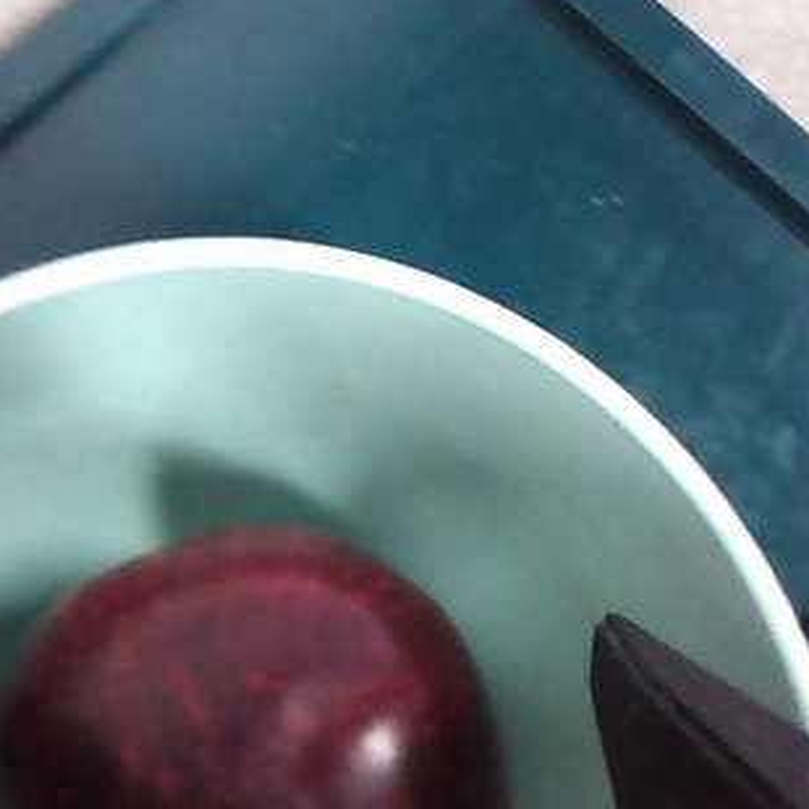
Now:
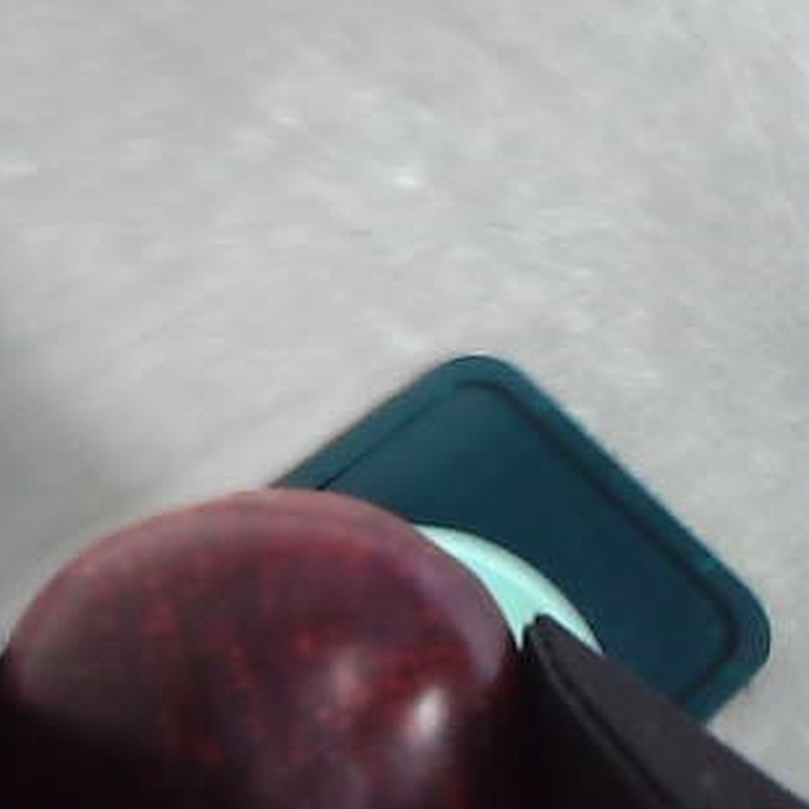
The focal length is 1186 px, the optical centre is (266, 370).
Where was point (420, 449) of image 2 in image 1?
[240, 32]
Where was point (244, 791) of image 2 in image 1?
moved
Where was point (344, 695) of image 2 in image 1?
moved
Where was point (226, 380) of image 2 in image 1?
out of view
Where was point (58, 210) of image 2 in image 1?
out of view
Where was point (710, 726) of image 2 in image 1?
out of view
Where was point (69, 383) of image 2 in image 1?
out of view
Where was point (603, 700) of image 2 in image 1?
on the gripper
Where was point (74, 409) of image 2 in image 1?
out of view
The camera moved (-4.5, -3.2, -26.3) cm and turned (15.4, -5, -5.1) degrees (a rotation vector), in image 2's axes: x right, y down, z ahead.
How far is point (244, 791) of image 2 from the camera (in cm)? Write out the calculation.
In image 1: it moved, so can't triangulate
Depth ≈ 9.2 cm
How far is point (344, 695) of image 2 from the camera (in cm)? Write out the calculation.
In image 1: it moved, so can't triangulate
Depth ≈ 9.6 cm
